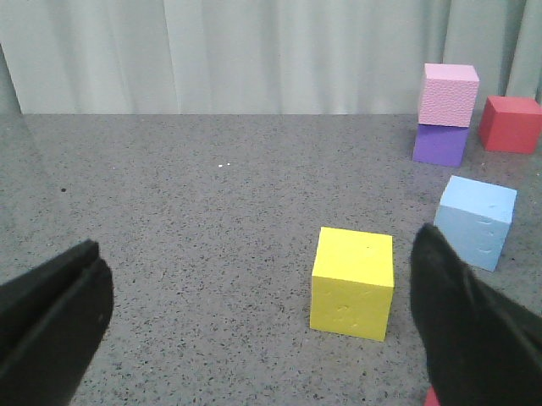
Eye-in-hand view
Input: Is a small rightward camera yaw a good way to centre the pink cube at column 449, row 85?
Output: yes
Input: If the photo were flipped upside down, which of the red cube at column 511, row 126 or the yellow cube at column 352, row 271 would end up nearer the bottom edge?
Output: the red cube
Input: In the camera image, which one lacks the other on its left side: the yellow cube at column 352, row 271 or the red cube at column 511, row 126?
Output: the yellow cube
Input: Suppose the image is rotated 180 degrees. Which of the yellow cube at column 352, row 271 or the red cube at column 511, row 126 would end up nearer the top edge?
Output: the yellow cube
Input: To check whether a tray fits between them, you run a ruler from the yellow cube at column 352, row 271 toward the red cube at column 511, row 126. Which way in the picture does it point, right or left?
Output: right
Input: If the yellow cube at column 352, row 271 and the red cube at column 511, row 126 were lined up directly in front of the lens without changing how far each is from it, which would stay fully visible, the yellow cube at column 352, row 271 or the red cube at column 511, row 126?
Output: the yellow cube
